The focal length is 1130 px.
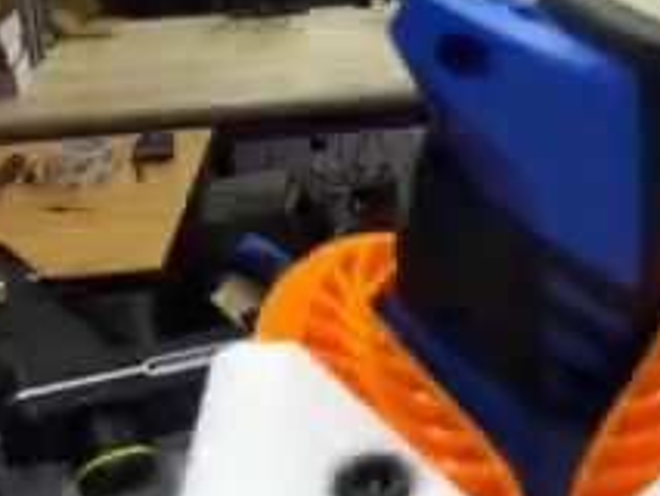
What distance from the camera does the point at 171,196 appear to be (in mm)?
1763

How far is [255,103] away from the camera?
7.175 feet

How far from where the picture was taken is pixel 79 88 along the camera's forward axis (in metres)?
2.430

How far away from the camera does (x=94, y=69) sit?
257.8 cm

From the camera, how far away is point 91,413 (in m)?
0.299

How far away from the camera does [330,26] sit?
2.834 meters

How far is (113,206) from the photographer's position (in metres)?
1.754

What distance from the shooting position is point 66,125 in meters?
2.220

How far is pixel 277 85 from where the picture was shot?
2.321m
